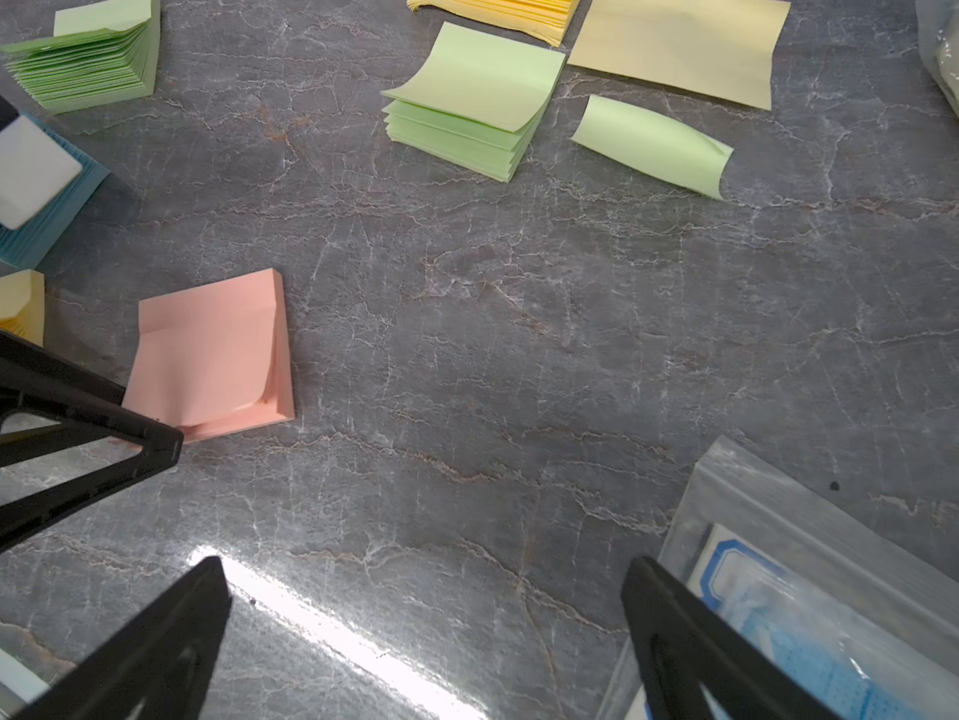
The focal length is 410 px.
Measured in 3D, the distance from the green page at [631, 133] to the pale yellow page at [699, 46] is 70 mm.
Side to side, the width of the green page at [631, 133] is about 31 mm.
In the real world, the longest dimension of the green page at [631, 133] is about 76 mm.
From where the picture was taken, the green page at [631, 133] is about 218 mm away.
